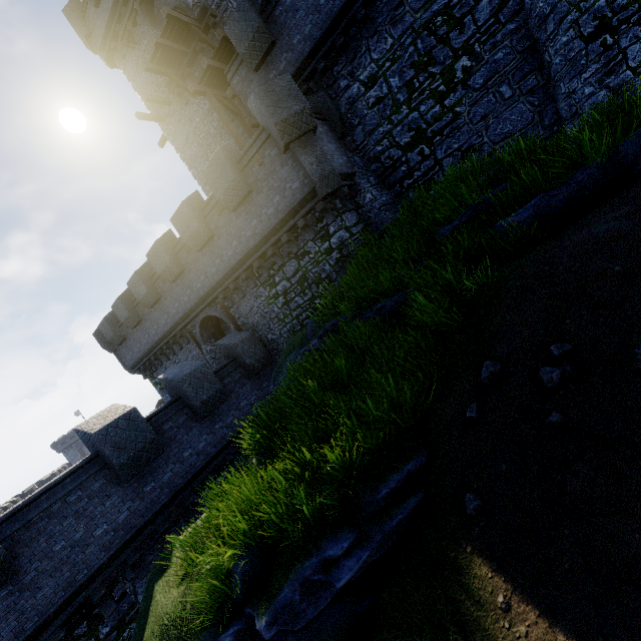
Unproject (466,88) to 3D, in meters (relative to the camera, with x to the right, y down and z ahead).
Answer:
(4.86, -7.73, 10.69)

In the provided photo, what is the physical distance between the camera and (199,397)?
39.4ft

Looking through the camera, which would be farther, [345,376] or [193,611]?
[345,376]

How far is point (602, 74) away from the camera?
820 cm

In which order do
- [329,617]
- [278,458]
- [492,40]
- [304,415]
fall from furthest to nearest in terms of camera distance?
[492,40]
[304,415]
[278,458]
[329,617]

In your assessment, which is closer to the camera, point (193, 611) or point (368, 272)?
point (193, 611)

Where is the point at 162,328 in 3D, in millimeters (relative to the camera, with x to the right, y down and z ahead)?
(-9282, 442, 18859)

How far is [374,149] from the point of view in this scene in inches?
502

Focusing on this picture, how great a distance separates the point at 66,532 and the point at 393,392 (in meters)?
9.51

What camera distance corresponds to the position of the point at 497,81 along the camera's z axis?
10.3m

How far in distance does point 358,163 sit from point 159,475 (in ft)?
44.1

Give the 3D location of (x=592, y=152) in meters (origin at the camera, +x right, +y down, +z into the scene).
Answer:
(4.93, -3.04, 5.82)

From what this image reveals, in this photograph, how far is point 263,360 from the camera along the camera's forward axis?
1498 centimetres

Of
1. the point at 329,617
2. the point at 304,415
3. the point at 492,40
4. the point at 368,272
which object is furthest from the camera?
the point at 492,40

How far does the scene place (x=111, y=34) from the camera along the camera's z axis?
18219mm

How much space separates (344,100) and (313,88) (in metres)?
1.43

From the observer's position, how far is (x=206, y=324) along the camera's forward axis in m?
18.3

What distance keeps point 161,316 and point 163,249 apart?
467 centimetres

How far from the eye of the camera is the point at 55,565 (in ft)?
26.6

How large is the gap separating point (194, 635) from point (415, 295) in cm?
705

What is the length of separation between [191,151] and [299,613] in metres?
21.8

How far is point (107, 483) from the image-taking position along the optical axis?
374 inches

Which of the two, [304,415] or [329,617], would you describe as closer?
[329,617]
